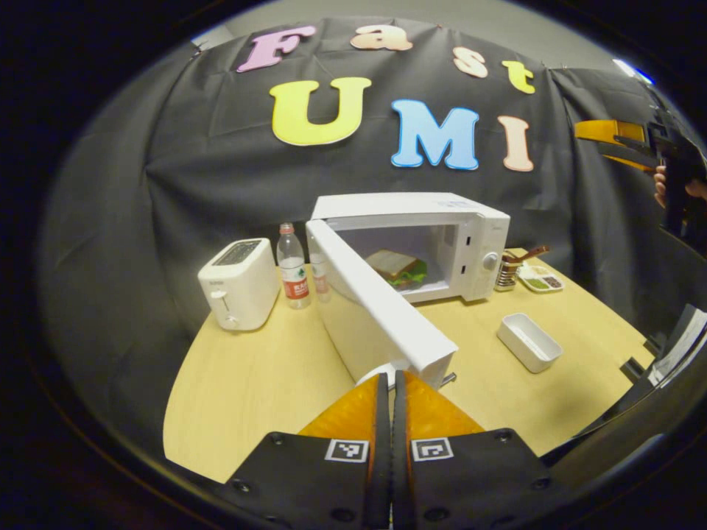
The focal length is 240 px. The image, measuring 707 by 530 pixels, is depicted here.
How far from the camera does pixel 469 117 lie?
0.673 m

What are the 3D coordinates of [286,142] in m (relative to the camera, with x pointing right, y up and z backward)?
(-0.234, 0.449, -0.653)

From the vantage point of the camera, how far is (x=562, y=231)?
2.779 ft

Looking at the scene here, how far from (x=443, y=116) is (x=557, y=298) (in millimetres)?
850

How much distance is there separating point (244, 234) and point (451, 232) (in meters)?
0.661

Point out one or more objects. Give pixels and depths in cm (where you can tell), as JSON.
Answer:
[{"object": "door", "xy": [379, 305]}, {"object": "snack dish", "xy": [542, 278], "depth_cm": 62.7}, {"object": "white tray", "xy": [529, 341]}, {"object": "bottle", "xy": [292, 266], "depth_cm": 56.6}, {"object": "sandwich", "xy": [398, 269], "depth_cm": 61.6}, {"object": "microwave", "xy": [434, 243], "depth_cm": 64.3}]

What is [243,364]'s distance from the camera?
0.416 metres

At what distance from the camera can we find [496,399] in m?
0.293

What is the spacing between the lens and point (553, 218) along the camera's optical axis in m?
0.842

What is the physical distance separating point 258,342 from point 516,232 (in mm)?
1112

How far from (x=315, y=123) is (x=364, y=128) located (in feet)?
0.547

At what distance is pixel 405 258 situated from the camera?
25.53 inches

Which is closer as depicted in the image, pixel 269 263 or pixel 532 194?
pixel 269 263

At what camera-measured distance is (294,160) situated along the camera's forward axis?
0.683 m

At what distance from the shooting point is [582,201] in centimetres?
69.2

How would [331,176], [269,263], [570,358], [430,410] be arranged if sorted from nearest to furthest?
[430,410] → [570,358] → [269,263] → [331,176]

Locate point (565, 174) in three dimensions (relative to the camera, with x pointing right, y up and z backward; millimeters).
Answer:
(1052, 549, -741)

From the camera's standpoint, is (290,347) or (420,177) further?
(420,177)
